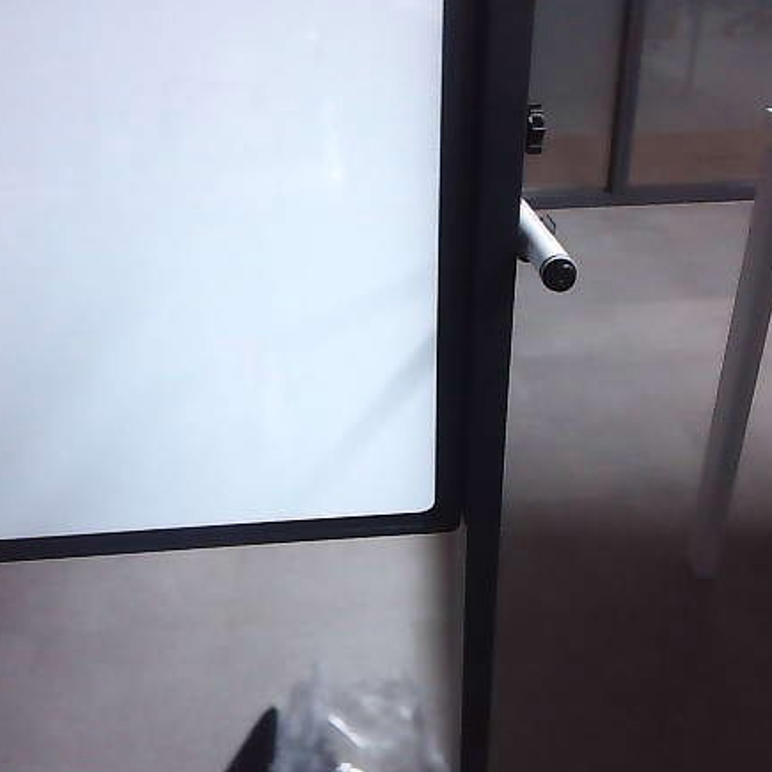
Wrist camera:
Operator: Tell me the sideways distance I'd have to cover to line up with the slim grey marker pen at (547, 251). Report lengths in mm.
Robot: Something like 86 mm to the right.
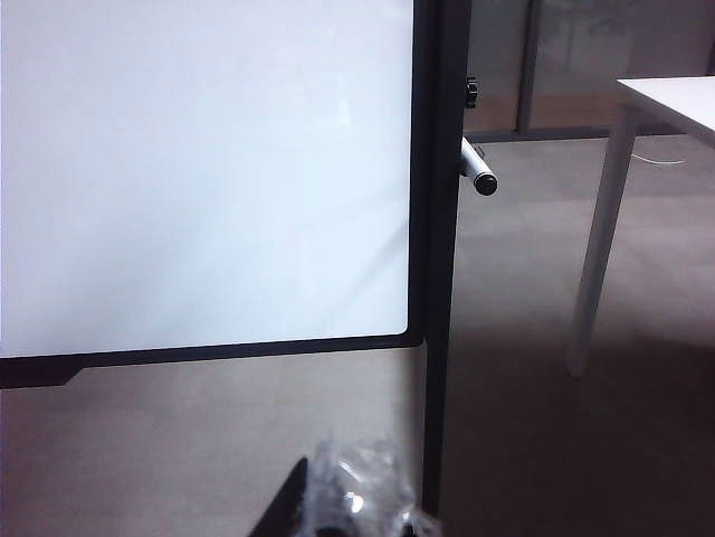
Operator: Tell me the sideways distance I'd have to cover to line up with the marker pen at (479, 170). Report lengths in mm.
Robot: Something like 85 mm to the right.
